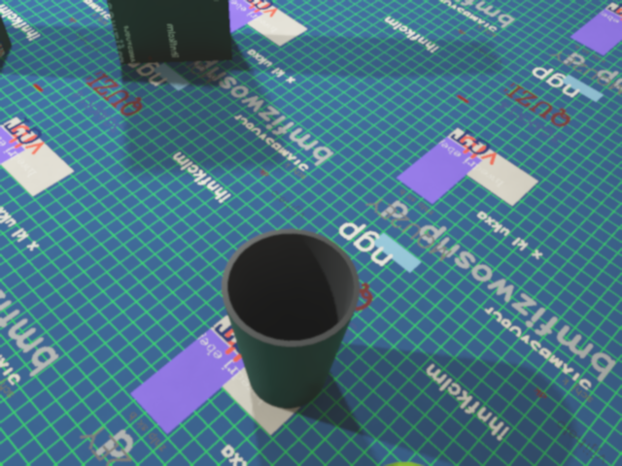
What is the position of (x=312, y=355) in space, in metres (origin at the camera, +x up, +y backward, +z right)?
(-0.062, -0.352, 0.001)

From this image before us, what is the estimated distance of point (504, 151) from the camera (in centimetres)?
56.1

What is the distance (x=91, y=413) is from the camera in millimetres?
418

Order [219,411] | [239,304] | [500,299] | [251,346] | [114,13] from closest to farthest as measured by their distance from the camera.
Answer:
[251,346], [239,304], [219,411], [500,299], [114,13]

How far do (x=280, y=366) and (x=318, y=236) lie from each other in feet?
0.235

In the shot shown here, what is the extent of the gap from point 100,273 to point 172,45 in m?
0.221

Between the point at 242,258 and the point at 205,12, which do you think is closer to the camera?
the point at 242,258

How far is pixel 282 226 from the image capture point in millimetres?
507

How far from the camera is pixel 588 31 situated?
0.659 meters

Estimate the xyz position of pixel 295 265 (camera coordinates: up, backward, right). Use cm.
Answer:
(-1.8, -39.5, -0.9)

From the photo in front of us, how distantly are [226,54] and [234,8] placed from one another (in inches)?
2.97

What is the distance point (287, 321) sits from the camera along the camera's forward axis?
1.432 feet

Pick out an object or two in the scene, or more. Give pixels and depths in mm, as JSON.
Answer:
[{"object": "cup", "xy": [290, 306], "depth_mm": 424}]

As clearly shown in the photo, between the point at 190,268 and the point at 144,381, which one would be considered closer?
the point at 144,381

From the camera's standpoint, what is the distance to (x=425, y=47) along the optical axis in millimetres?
635

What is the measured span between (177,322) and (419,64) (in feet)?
1.058

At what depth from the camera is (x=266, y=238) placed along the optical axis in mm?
374

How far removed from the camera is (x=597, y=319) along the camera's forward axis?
473 mm
